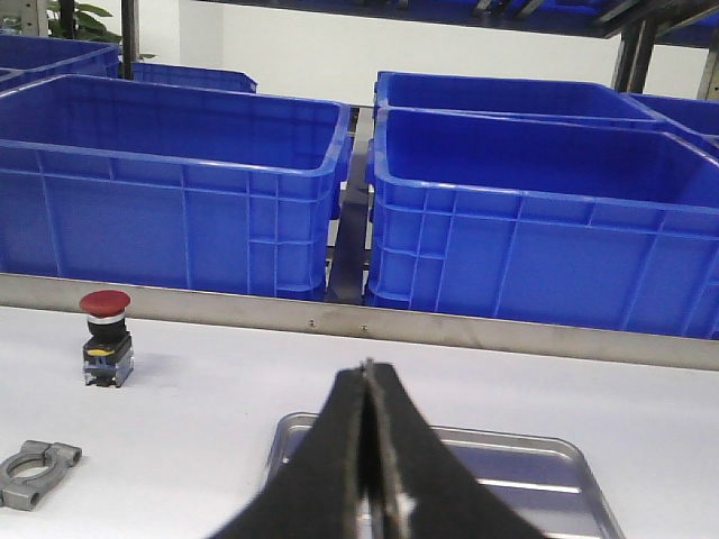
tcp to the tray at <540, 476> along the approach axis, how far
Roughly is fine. 23 cm
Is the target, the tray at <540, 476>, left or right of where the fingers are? right
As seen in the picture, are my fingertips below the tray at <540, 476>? no
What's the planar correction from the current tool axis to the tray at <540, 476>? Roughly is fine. 13 cm right, 22 cm down
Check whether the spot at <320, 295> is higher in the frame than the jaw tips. yes
